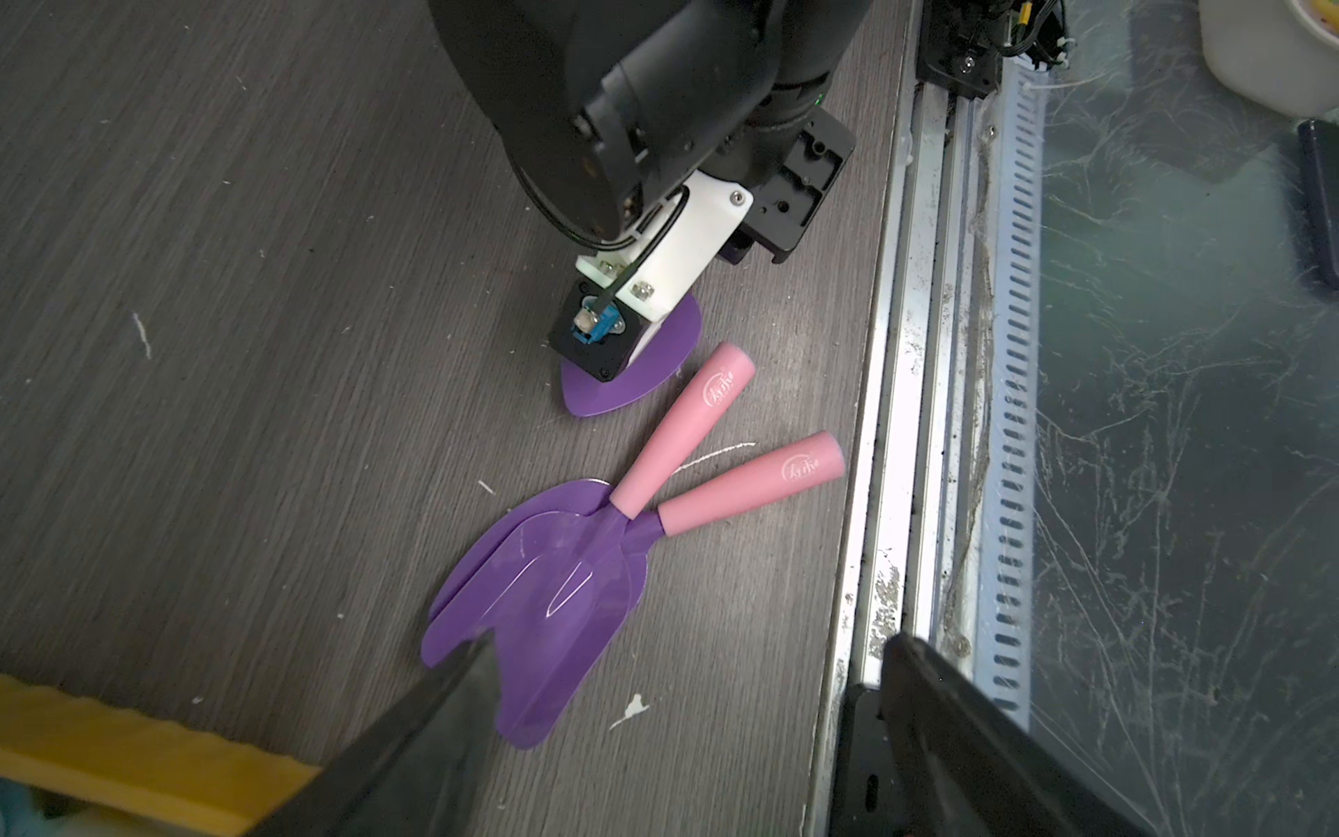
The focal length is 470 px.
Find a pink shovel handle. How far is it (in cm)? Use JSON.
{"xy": [722, 376], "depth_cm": 24.3}
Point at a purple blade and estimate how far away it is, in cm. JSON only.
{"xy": [588, 396], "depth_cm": 25.0}
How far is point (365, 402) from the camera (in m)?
0.237
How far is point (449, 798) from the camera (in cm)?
7.7
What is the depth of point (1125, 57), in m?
0.417
